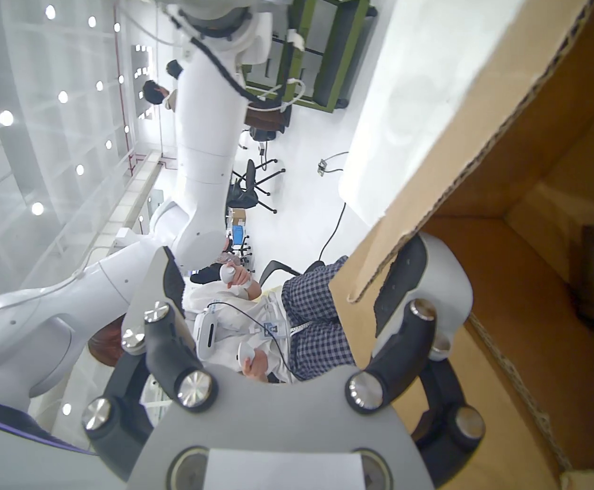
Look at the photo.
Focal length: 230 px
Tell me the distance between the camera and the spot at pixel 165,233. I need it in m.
0.36 meters.

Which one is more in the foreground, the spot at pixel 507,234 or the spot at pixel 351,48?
The spot at pixel 507,234.

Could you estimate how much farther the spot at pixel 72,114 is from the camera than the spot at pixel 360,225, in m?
2.29 meters.

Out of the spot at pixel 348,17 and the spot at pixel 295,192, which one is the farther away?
The spot at pixel 295,192.

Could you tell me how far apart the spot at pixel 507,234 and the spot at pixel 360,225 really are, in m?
1.25 meters.

